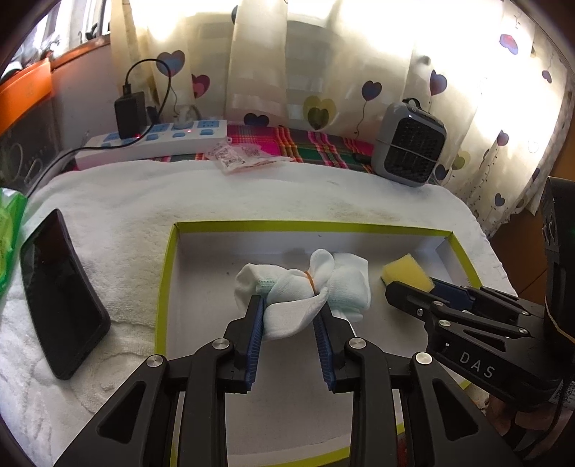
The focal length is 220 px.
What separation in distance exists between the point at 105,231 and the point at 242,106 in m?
0.30

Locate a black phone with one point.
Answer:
[60, 294]

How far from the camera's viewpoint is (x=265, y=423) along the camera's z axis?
9.8 centimetres

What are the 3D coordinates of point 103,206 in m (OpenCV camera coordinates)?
(-0.189, -0.039, 0.168)

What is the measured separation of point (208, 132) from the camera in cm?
26.9

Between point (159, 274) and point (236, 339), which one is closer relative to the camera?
point (236, 339)

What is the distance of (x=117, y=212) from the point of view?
6.64 inches

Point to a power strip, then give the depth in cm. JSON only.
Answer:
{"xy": [155, 140], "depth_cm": 24.4}

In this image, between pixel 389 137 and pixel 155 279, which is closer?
pixel 155 279

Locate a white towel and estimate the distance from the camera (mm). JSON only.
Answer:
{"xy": [125, 208], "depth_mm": 174}

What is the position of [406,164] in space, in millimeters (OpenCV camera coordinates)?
(191, -127, 300)

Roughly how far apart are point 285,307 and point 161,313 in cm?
6.7

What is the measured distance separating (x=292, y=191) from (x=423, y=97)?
0.41 metres

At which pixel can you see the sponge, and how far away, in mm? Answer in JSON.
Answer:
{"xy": [408, 271], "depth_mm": 155}

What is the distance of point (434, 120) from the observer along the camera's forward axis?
24.7 centimetres

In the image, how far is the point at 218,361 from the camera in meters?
0.07

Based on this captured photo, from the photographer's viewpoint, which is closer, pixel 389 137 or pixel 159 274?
pixel 159 274

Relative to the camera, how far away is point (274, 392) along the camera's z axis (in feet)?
0.37

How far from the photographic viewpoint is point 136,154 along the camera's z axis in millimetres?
235

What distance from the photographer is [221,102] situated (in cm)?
31.9

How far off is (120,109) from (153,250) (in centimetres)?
23.5
